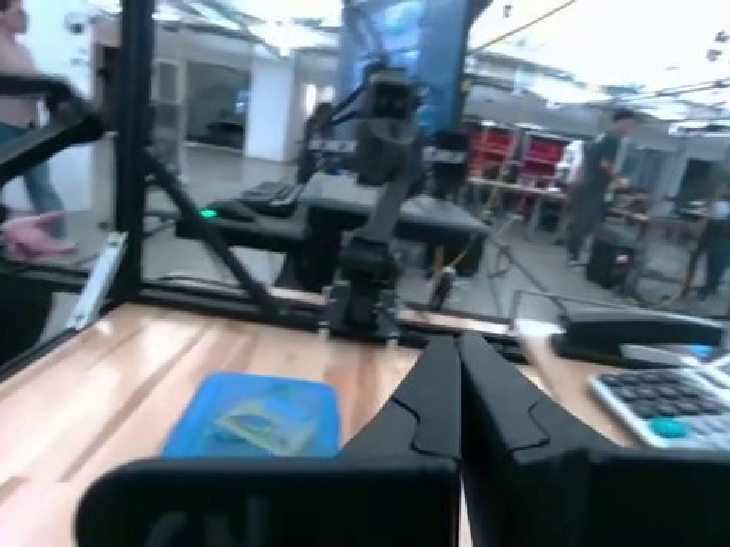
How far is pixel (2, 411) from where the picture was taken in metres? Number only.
0.48

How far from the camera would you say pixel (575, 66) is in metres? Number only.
4.38

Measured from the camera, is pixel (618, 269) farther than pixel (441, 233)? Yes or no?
Yes

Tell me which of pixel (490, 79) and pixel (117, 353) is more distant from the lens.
pixel (490, 79)

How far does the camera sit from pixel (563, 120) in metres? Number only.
4.53

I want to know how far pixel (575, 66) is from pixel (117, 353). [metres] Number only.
4.81

